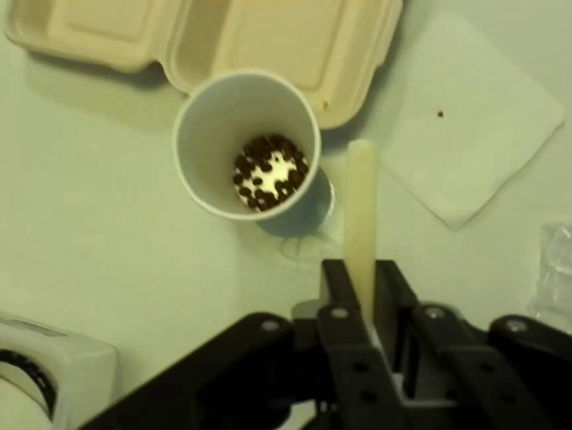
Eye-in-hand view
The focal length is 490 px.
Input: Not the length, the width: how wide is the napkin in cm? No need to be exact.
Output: 12cm
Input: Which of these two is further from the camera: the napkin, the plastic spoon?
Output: the napkin
